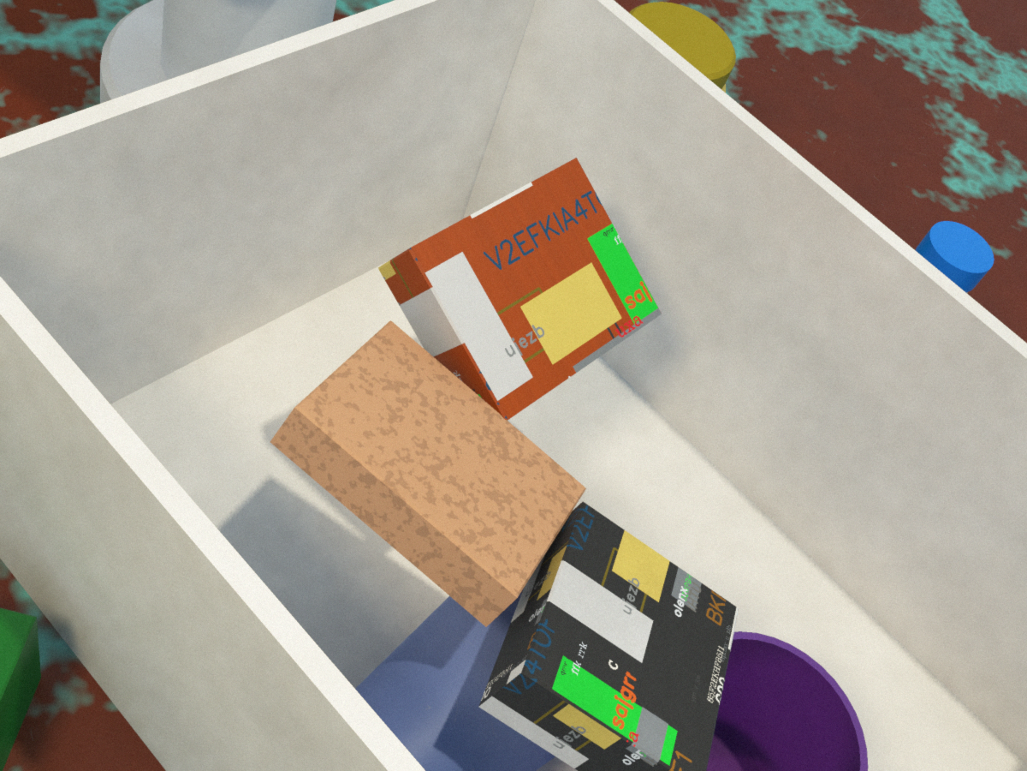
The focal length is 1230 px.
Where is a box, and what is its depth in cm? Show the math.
Position in the image: (523, 290)
Endpoints: (476, 211), (568, 378)
Apparent size = √((568 − 476)² + (378 − 211)²) = 191 px
Actual size ≈ 7.1 cm
Distance = focal length × actual size ÷ apparent size = 1230 × 7.1 ÷ 191 = 45.7 cm
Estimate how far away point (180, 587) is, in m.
0.35
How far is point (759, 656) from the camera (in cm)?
47.2
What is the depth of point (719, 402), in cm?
58.9
